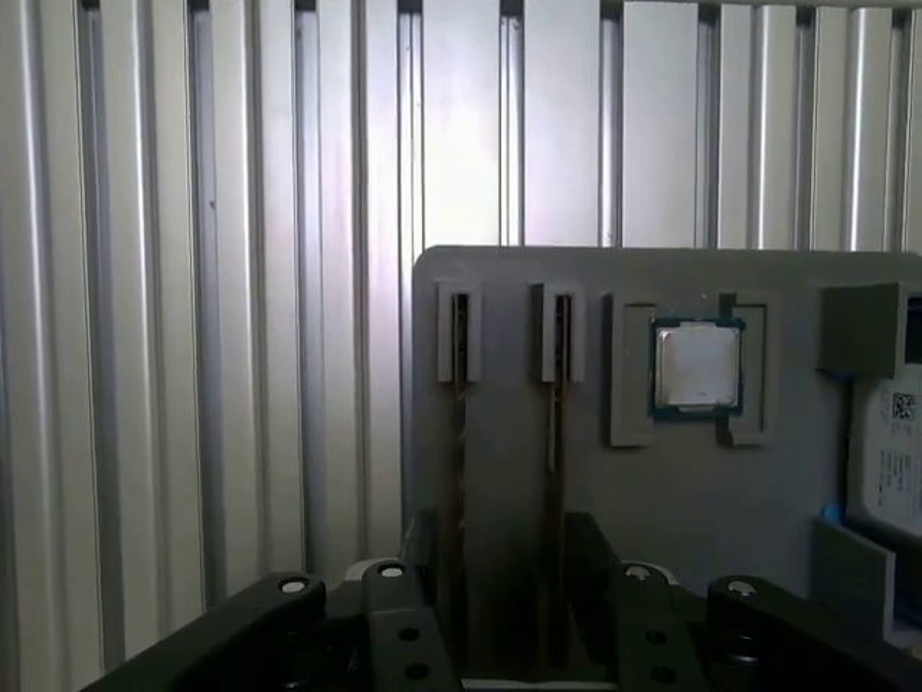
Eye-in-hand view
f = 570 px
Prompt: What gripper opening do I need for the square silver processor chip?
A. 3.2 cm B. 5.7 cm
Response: A. 3.2 cm

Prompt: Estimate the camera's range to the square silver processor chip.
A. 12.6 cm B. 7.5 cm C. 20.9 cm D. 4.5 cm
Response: C. 20.9 cm

